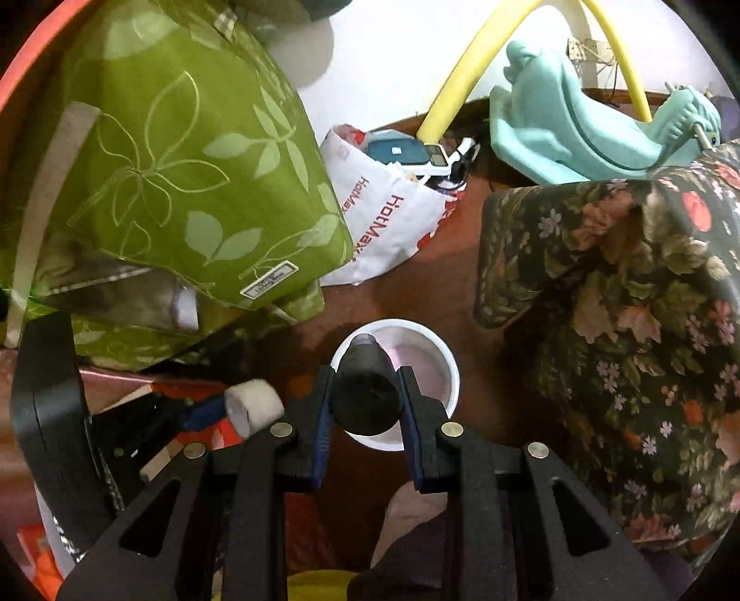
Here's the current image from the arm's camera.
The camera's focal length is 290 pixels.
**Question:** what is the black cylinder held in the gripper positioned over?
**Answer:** a round white container

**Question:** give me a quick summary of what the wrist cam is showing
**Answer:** A black gripper holds a dark cylindrical object above a white container on a brown floor, with a green leaf-print bag, a HotMaxx bag and dark floral fabric around it.

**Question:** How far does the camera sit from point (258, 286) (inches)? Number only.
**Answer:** 10.1

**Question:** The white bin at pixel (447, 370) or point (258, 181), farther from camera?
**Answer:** white bin at pixel (447, 370)

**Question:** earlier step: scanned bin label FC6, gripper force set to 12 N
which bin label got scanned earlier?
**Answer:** FC6

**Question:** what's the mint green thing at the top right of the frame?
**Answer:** It's a mint green molded plastic item with a curved, sculpted shape.

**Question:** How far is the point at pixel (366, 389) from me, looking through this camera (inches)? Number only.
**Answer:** 4.0

